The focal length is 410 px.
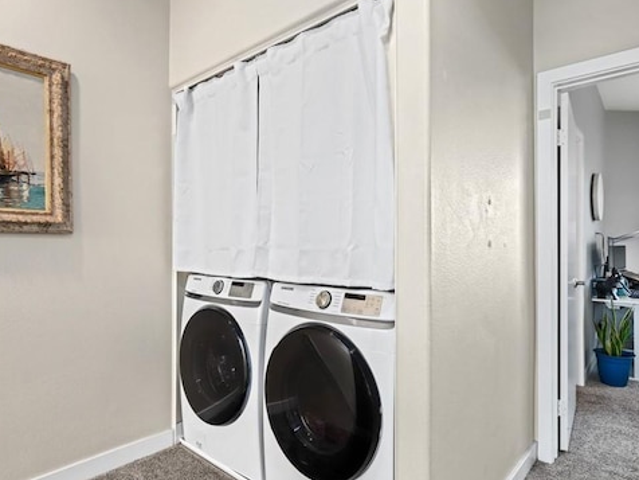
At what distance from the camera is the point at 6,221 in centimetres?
193

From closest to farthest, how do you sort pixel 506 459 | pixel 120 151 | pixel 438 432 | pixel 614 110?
1. pixel 438 432
2. pixel 506 459
3. pixel 120 151
4. pixel 614 110

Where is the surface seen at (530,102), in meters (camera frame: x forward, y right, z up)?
(2.17, 1.15, 0.74)

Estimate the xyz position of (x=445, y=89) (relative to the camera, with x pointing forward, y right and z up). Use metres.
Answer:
(1.39, 0.43, 0.51)

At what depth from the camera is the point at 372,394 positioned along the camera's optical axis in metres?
1.42

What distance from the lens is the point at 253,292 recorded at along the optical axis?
1933 mm

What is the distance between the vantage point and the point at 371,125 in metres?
1.48

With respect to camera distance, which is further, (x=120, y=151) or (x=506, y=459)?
(x=120, y=151)

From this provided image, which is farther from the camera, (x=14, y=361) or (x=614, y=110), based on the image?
(x=614, y=110)

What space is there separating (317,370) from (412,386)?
0.41 metres

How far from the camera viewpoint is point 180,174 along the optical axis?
2.42m

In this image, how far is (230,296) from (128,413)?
3.02 ft

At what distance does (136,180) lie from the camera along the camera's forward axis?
2.36 m

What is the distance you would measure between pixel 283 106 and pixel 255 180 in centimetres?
37

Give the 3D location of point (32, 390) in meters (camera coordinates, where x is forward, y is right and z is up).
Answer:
(2.00, -1.31, -0.69)

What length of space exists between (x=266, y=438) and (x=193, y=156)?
150cm

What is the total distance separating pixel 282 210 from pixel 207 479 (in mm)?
1377

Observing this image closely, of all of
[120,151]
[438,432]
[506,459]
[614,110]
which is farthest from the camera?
[614,110]

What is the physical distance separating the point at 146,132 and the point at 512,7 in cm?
200

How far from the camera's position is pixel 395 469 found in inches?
53.9

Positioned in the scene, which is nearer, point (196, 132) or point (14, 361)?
point (14, 361)

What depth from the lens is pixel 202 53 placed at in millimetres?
2256

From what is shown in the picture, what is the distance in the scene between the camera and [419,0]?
52.3 inches
